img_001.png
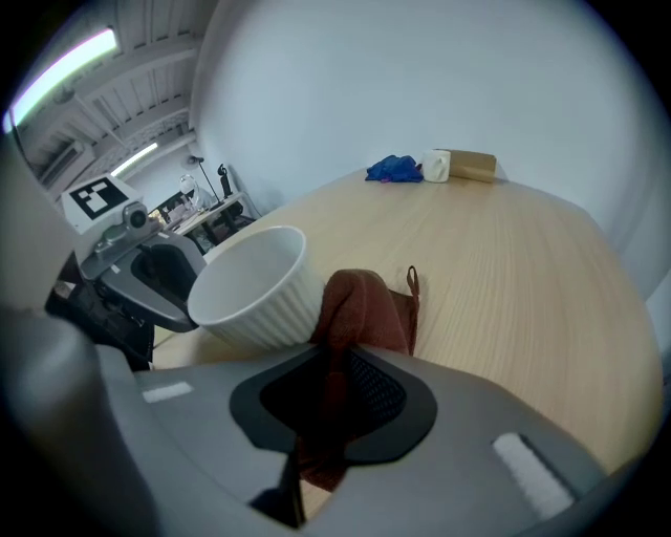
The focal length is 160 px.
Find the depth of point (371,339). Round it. Around 4 inches.
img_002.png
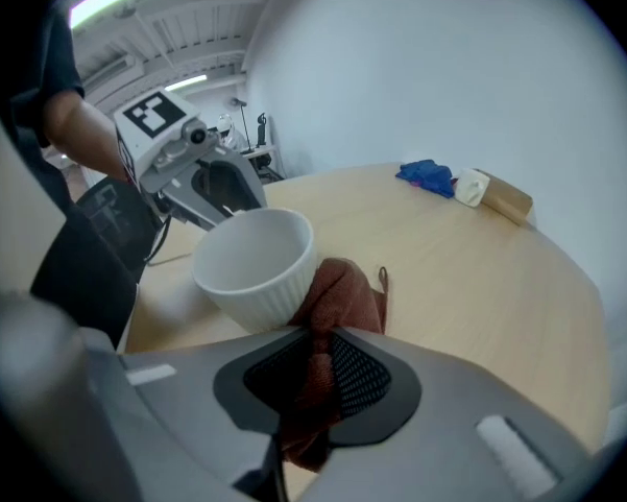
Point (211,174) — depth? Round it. Around 6 inches.
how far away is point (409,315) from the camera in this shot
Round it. Around 6 inches.
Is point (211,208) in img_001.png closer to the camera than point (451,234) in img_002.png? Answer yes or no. No.
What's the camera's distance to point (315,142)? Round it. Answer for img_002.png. Around 56 inches.
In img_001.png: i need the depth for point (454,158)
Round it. Around 16 inches.
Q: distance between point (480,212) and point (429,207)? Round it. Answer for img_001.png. Around 4 inches.
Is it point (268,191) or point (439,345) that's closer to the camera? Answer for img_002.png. Point (439,345).
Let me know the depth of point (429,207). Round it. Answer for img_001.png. Around 12 inches.
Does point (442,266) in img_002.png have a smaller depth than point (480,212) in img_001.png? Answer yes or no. Yes.
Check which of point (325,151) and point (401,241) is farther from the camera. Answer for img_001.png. Point (325,151).
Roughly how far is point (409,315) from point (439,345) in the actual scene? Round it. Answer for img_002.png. Around 2 inches.
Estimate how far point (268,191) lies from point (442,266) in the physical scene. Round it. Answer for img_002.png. Around 18 inches.
